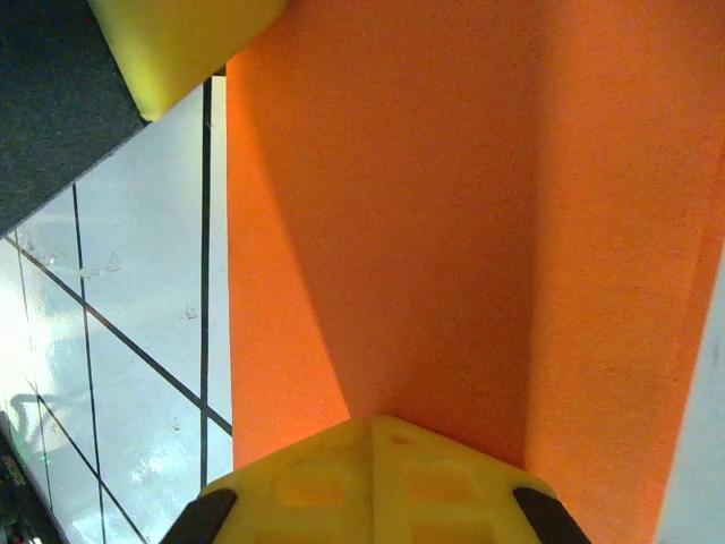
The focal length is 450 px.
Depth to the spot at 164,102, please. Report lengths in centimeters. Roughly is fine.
7

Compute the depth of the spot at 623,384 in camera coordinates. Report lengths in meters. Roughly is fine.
0.06

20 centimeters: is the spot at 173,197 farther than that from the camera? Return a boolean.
false

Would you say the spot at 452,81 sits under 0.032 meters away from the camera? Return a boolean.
false

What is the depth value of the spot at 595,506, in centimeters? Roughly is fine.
7

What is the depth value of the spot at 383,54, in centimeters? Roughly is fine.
8

